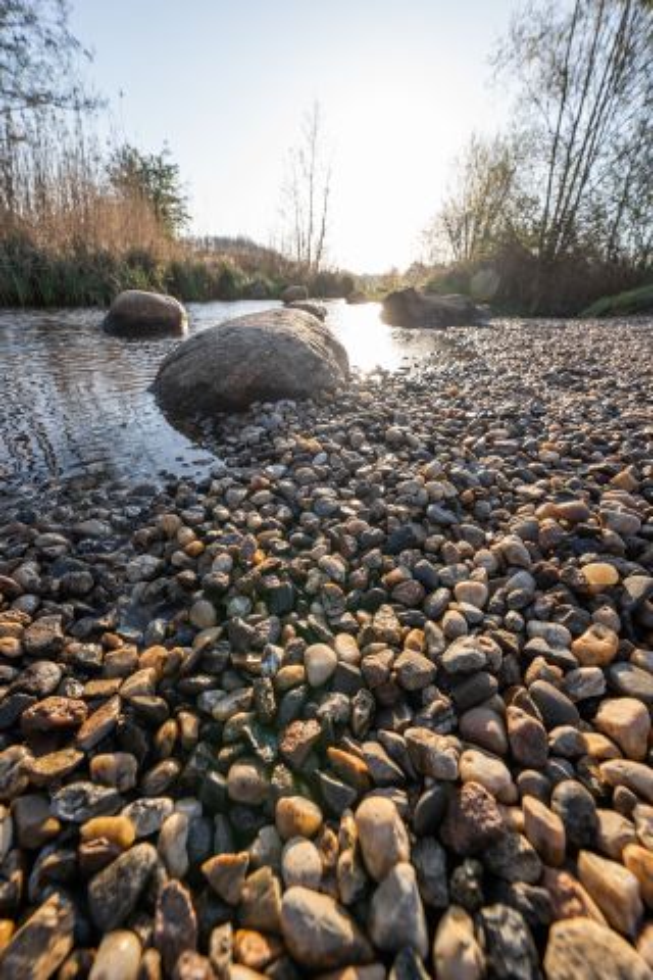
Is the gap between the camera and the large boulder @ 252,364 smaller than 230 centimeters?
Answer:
yes
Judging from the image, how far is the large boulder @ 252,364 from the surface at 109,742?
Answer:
approximately 100.9 centimeters
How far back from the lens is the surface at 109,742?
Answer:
approximately 51.3 centimeters
